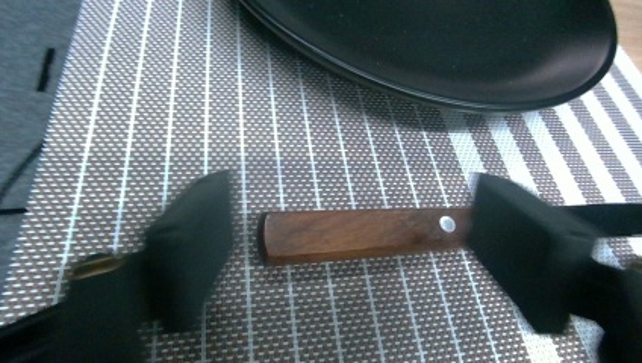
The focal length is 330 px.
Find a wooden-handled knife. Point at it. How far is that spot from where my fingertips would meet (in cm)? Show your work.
Where the fingertips would meet: at (349, 203), depth ≈ 11.4 cm
Wooden-handled knife: at (364, 233), depth ≈ 10.2 cm
Forward = object depth - fingertip depth = 10.2 - 11.4 = -1.2 cm
Right of the fingertips ≈ 0.4 cm
Down from the fingertips ≈ 0.9 cm
Distance = √(forward² + right² + down²) = √((-1.2)² + 0.4² + 0.9²) = 1.6 cm
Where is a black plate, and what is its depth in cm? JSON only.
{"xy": [455, 46], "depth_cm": 16.0}
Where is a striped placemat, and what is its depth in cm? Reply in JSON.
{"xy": [303, 136], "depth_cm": 12.8}
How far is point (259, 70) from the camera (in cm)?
14.0
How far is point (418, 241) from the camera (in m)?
0.105
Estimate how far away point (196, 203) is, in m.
0.073
